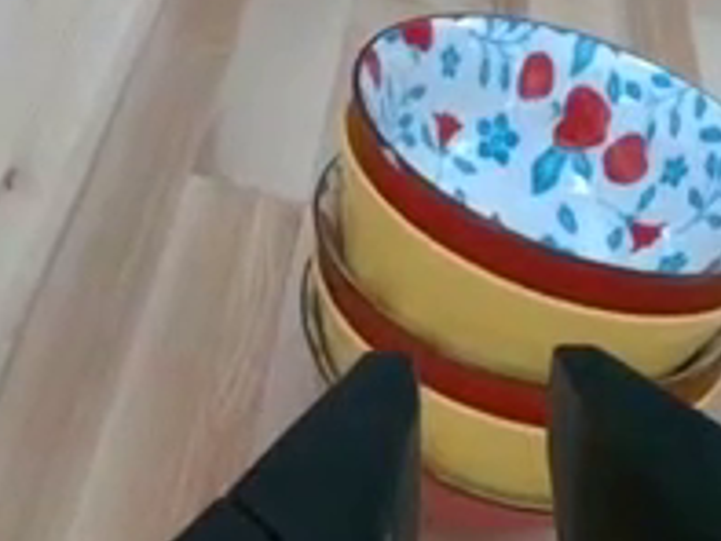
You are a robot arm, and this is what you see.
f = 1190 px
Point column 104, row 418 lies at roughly 35.7cm from the camera.
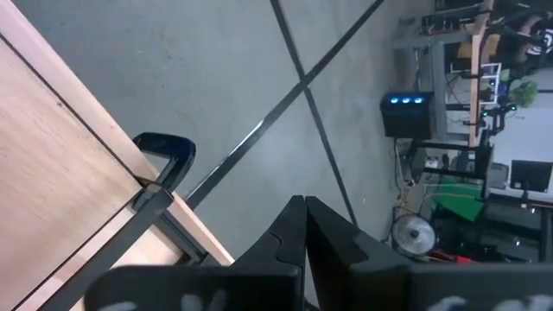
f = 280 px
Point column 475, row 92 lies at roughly 268.5cm from the camera.
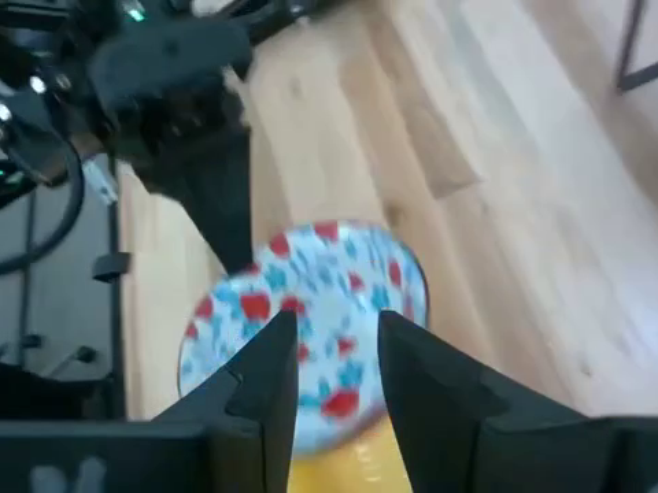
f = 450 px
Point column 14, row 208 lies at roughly 219.7cm from the camera.
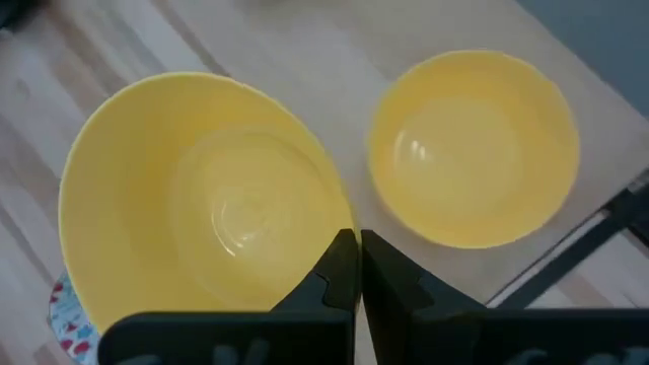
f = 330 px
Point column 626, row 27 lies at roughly 29.5cm from the camera.
